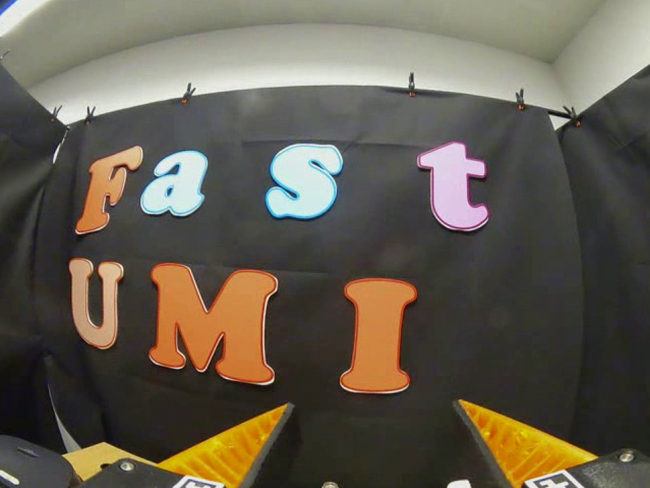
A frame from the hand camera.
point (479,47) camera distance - 2.116 m
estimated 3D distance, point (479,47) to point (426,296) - 2.736 m
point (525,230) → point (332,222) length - 0.533 m
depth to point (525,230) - 0.773 m
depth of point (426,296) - 0.748 m
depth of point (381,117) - 0.951 m
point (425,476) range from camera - 0.611 m
